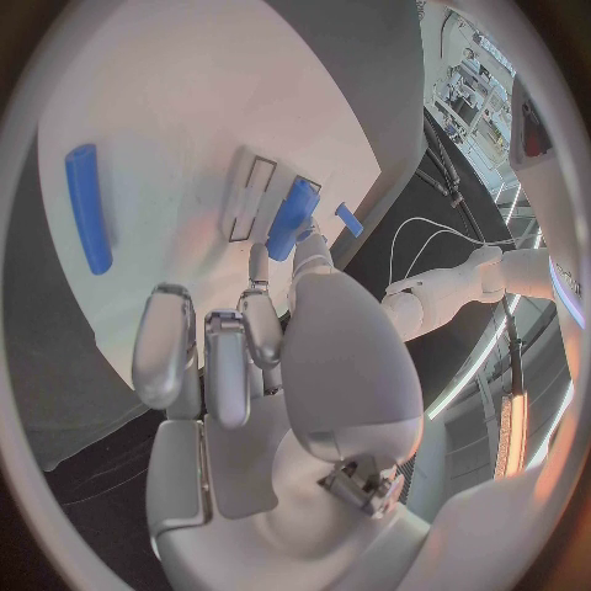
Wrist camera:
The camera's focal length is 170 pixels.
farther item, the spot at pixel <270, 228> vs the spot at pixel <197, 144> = The spot at pixel <270, 228>.
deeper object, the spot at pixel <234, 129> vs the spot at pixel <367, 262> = The spot at pixel <367, 262>.
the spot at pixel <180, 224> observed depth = 9.1 cm.
